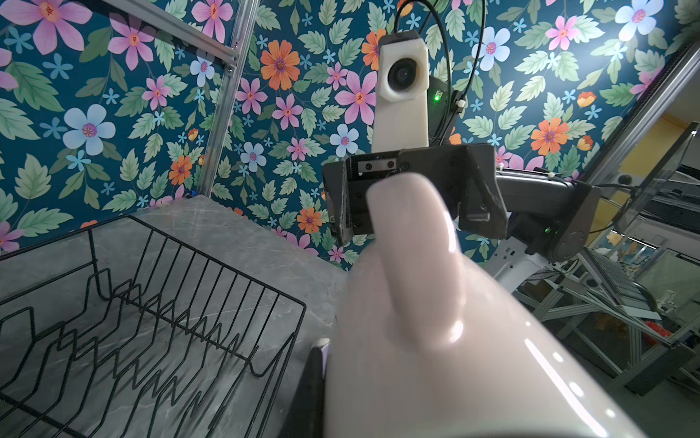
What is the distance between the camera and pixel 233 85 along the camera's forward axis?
718 mm

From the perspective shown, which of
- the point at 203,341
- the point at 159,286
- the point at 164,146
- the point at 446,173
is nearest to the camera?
the point at 446,173

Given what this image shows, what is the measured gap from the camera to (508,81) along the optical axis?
624 millimetres

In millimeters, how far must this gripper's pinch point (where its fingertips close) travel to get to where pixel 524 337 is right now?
64

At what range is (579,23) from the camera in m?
0.569

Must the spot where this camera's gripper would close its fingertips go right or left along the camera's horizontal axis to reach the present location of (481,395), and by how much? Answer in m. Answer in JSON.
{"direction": "right", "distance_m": 0.029}

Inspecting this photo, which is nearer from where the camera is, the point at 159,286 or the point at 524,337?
the point at 524,337

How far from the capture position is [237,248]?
64.8cm

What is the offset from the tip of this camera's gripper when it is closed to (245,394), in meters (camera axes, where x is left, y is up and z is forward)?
(0.134, -0.191, 0.273)

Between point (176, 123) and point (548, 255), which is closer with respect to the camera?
point (548, 255)

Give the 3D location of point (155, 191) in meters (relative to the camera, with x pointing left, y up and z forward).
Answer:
(0.480, 0.075, 0.651)

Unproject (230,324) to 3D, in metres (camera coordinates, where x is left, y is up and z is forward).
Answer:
(0.197, -0.178, 0.456)

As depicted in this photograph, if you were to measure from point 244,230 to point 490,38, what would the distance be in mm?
805

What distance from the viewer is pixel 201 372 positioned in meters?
0.364

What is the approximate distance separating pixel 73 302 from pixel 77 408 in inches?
6.38

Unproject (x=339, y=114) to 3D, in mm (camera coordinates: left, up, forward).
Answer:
(-9, 292, 713)

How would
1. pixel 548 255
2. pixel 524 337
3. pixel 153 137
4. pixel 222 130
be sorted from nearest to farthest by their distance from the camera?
pixel 524 337 → pixel 548 255 → pixel 153 137 → pixel 222 130

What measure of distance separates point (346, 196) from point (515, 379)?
6.46 inches

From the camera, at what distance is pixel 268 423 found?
348 mm

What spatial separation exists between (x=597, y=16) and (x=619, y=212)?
42.1cm

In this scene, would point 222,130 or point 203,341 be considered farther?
point 222,130

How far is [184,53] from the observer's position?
554mm

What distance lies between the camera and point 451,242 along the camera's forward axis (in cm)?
6.0

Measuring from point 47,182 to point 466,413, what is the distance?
0.644 meters

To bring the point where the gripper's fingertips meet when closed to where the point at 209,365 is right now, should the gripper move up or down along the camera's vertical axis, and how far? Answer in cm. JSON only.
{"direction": "down", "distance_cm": 15.6}

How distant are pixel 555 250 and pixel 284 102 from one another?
27.86 inches

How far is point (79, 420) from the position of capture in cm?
26.8
